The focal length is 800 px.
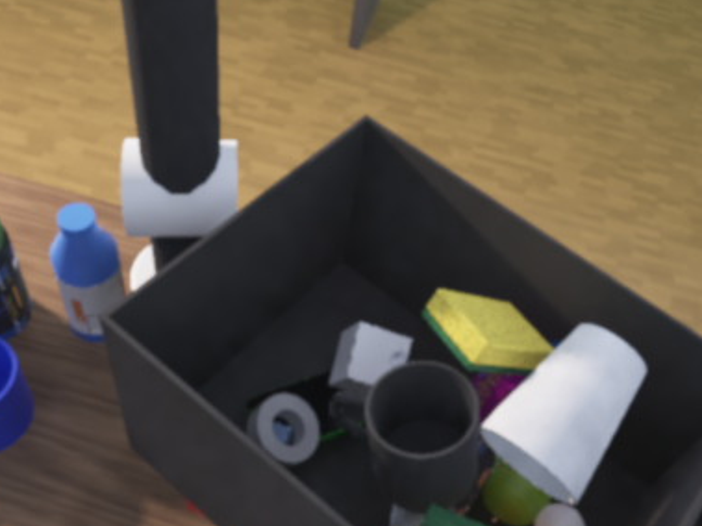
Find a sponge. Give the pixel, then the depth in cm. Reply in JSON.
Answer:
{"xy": [486, 334], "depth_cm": 60.1}

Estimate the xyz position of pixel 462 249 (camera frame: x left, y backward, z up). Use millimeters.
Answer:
(-104, -746, 13)

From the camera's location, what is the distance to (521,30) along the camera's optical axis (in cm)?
270.8

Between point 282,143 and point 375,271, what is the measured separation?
145.0 cm

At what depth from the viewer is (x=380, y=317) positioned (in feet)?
2.818

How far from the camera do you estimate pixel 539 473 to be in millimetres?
615

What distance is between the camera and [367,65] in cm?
250.1

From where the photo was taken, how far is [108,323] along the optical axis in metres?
0.571

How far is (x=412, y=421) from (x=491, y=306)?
0.387 ft

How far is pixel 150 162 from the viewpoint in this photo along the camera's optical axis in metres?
0.660

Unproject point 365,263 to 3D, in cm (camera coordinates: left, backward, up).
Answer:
(-1.7, -86.9, -0.1)

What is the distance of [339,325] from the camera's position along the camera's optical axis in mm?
848

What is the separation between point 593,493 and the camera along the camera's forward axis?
2.513 feet

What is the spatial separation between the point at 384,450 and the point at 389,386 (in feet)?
0.206
